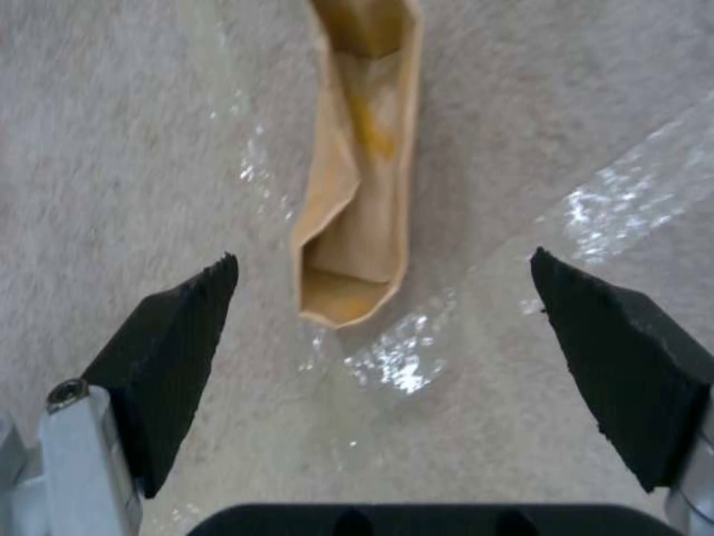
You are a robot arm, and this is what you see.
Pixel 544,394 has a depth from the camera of 250 millimetres.
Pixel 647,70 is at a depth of 233 millimetres.
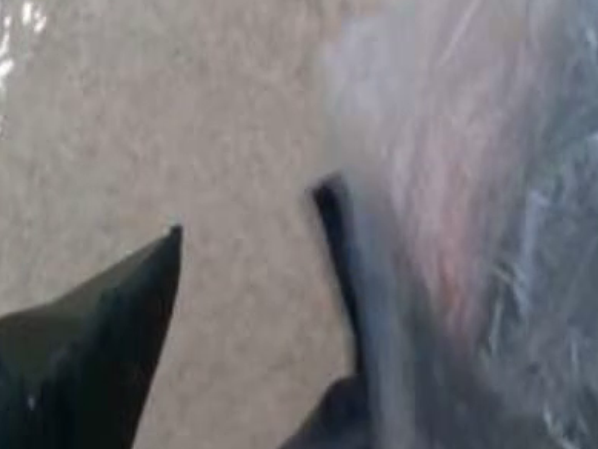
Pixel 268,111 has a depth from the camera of 346 millimetres.
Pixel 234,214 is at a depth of 335 millimetres.
